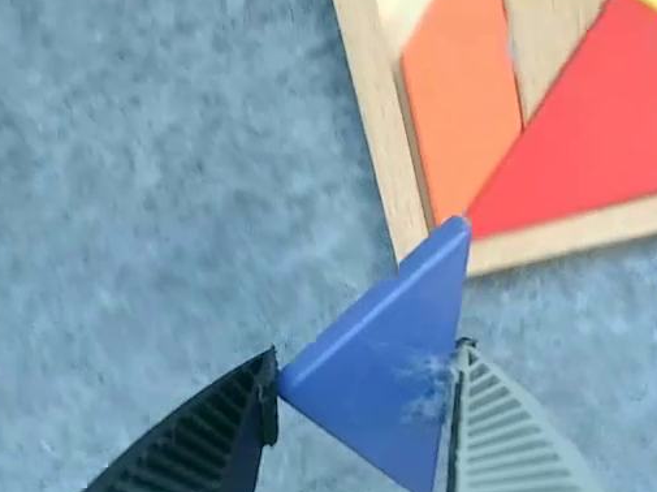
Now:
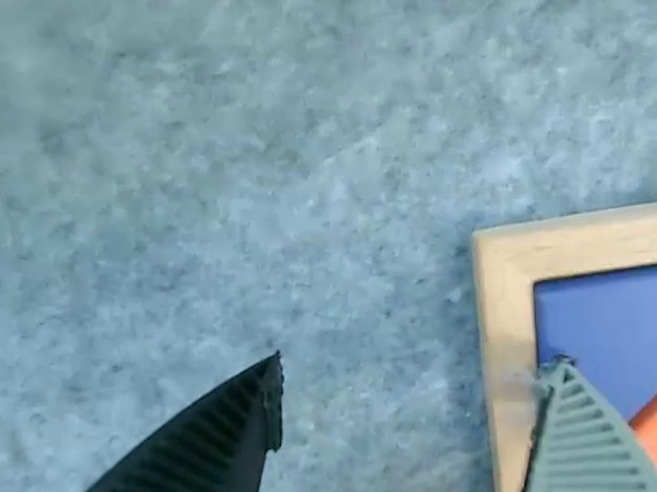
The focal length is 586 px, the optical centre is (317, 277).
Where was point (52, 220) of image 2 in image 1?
out of view
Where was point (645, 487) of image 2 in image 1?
on the gripper
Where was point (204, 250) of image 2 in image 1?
out of view
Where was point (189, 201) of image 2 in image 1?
out of view
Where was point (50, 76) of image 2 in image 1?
out of view
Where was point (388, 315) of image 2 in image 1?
out of view
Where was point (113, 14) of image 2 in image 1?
out of view
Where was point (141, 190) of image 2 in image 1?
out of view
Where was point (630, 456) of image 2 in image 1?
on the gripper
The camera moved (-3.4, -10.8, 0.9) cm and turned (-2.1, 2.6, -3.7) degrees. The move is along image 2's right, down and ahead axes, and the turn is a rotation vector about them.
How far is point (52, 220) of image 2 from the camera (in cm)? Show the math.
Same point in image 1: out of view, so can't triangulate
Depth by eye ≈ 12.7 cm
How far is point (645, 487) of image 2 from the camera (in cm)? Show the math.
Same point in image 1: it moves with the camera, so can't triangulate
Depth by eye ≈ 8.6 cm
